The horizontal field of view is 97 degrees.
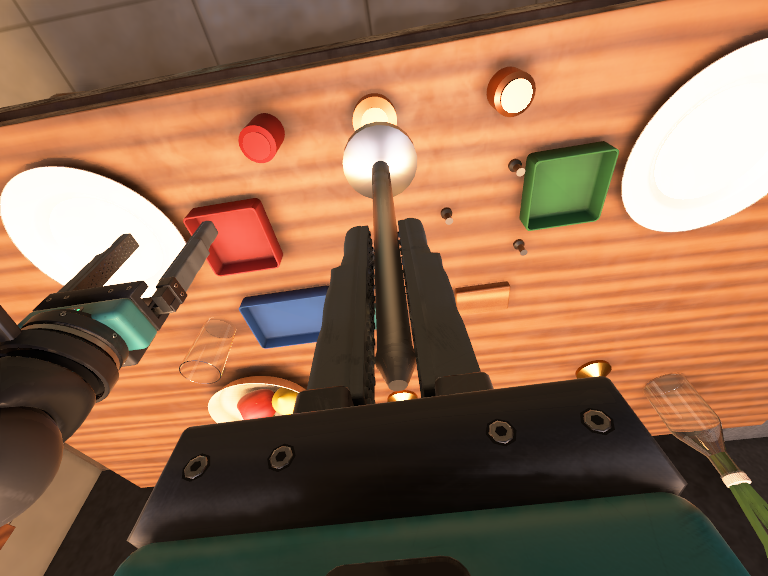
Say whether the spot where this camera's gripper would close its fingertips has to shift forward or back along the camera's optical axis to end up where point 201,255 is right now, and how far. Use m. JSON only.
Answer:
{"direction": "forward", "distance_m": 0.158}

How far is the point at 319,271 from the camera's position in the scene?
0.60 meters

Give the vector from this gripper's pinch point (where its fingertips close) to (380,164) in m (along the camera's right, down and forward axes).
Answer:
(-0.003, -0.056, 0.055)

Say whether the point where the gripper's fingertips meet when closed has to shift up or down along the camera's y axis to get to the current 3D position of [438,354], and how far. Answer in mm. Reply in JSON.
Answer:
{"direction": "down", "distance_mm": 41}

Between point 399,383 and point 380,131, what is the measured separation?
6.92 inches

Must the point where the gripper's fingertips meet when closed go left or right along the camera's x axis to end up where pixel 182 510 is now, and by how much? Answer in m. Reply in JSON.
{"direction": "left", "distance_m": 0.032}

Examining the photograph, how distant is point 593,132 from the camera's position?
465 mm

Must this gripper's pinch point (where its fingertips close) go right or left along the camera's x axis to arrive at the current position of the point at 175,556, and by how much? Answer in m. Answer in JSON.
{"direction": "left", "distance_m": 0.030}

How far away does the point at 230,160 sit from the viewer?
0.47 meters

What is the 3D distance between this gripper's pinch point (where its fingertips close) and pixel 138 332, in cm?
21.3

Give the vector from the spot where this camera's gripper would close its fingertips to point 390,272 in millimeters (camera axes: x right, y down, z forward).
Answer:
(2, 18, -31)

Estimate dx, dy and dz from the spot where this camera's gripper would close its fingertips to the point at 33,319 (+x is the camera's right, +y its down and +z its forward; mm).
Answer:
(-235, 45, 61)

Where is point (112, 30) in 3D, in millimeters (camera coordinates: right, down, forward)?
(-787, -747, 985)

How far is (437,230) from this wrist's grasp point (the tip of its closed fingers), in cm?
40.6

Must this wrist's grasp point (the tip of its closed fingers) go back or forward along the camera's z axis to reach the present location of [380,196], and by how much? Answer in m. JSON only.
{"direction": "forward", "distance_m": 0.020}

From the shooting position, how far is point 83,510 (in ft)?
8.09

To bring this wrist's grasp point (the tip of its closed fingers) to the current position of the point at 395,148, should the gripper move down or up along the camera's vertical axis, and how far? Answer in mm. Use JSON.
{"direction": "up", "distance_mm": 68}

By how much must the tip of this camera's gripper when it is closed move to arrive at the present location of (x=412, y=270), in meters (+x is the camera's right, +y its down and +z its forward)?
(0.009, 0.018, -0.045)
